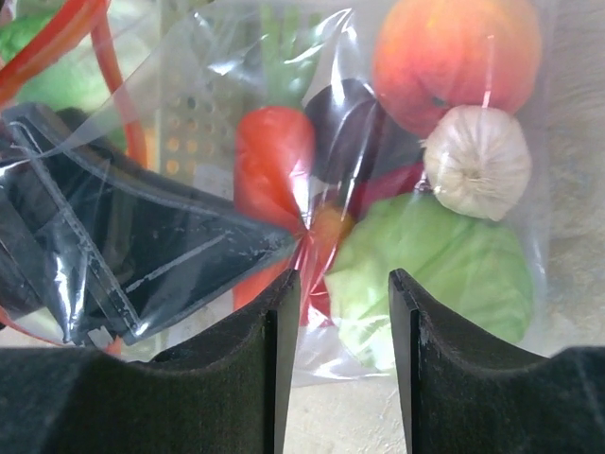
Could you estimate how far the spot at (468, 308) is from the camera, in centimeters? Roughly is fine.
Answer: Close to 16 cm.
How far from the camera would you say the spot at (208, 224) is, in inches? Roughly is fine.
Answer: Roughly 7 in from the viewpoint.
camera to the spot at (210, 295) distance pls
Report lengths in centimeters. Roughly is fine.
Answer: Maybe 19 cm.
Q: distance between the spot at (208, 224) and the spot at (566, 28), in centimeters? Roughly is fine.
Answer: Approximately 20 cm.
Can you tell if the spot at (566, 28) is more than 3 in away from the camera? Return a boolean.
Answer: true
